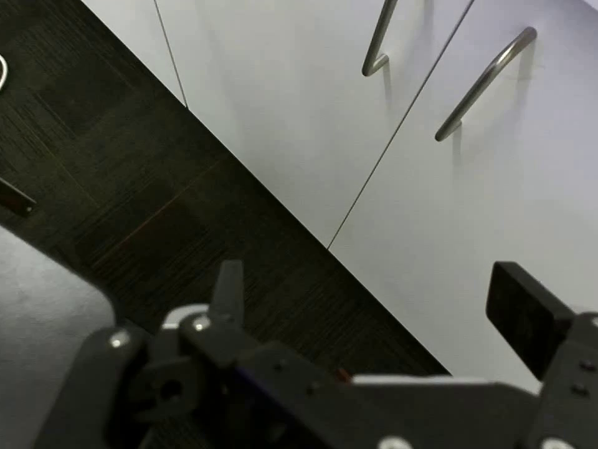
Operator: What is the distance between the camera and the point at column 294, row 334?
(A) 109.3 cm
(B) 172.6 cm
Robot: A
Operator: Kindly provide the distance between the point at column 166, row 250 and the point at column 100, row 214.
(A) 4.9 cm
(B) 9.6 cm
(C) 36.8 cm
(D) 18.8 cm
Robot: D
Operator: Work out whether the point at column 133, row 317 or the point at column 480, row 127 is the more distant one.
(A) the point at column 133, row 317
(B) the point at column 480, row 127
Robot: A
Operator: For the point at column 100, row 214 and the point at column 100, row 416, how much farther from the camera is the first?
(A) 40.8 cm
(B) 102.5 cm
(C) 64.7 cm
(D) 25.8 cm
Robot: B
